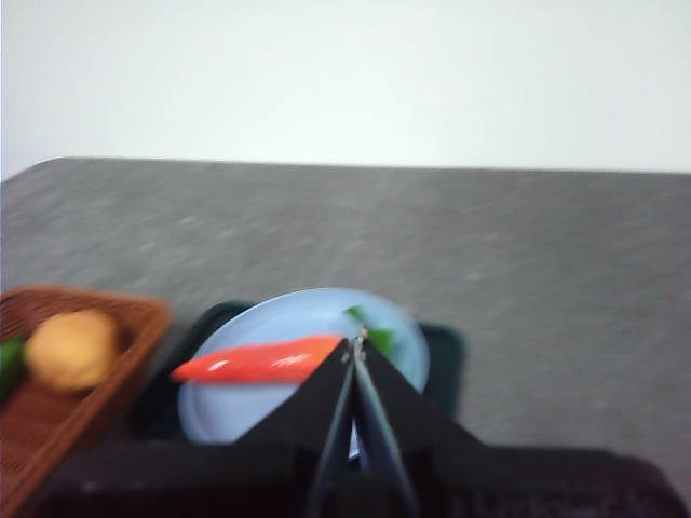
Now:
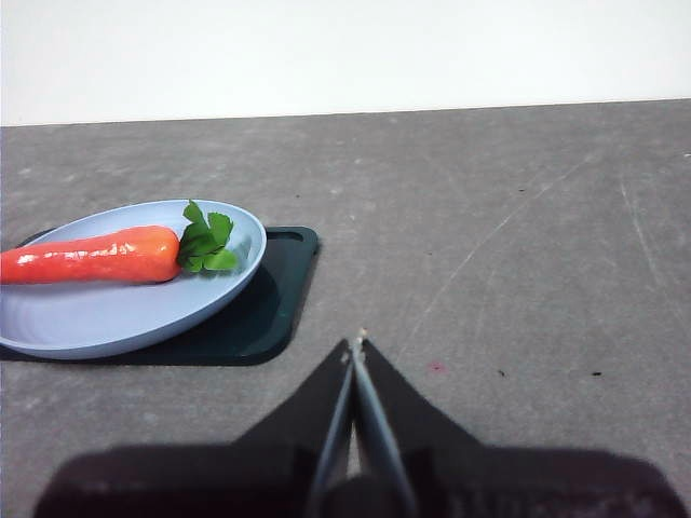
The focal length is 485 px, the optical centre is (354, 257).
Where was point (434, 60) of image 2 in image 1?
[574, 124]
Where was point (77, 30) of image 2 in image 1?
[229, 82]
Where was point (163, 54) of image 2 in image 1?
[305, 107]
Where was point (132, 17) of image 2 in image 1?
[280, 73]
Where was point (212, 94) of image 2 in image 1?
[345, 143]
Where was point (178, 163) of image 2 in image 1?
[319, 224]
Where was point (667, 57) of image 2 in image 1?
out of view
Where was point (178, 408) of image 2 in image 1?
out of view
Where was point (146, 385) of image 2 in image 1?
hidden
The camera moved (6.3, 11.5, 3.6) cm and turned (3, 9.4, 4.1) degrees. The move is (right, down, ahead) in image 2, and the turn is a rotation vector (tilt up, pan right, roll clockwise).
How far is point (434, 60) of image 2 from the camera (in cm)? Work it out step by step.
Same point in image 1: (574, 124)
Lens distortion: small
With the camera's turn undone = (574, 124) rotated by (-3, -9.4, -4.1) degrees = (474, 146)
Shift in y = 146 - 60 = 86 px
Pixels from centre = 146 - 257 = -111 px
Depth = (focal length * move down - pixels from centre * move ahead) / shift = (485 * 11.5 - (-111) * 3.6) / 86 = (5577.5 - (-399.6)) / 86 = 5977.1 / 86 = 69.5 cm
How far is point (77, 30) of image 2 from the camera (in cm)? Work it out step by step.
Same point in image 1: (229, 82)
Lens distortion: small
With the camera's turn undone = (229, 82) rotated by (-3, -9.4, -4.1) degrees = (131, 113)
Shift in y = 113 - 30 = 83 px
Pixels from centre = 113 - 257 = -144 px
Depth = (focal length * move down - pixels from centre * move ahead) / shift = (485 * 11.5 - (-144) * 3.6) / 83 = (5577.5 - (-518.4)) / 83 = 6095.9 / 83 = 73.4 cm
